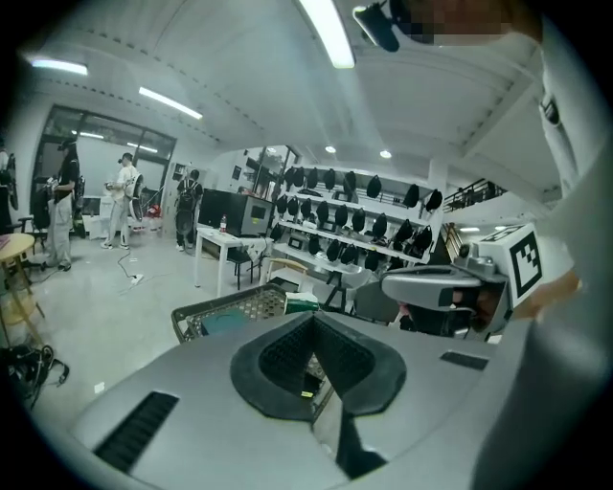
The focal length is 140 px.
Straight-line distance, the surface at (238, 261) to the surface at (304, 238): 0.96 m.
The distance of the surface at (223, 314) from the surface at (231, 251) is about 1.74 m.
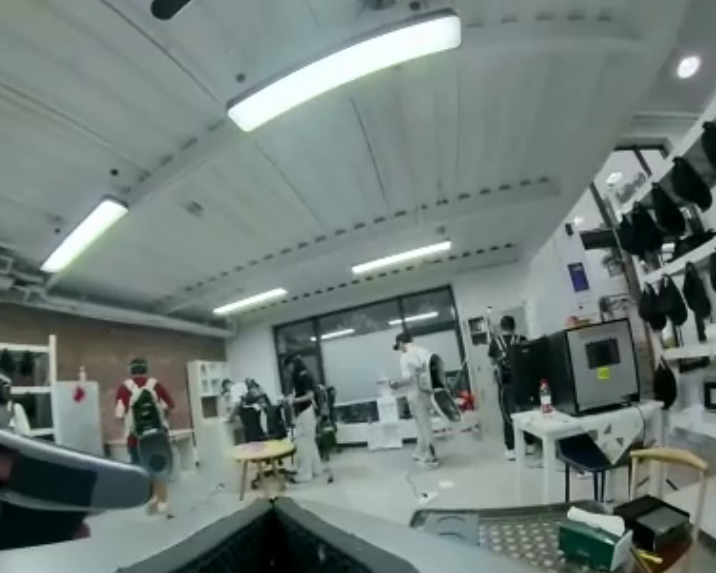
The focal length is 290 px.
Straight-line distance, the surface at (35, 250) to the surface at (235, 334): 3.88 m.
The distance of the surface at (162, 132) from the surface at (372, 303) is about 4.18 m.
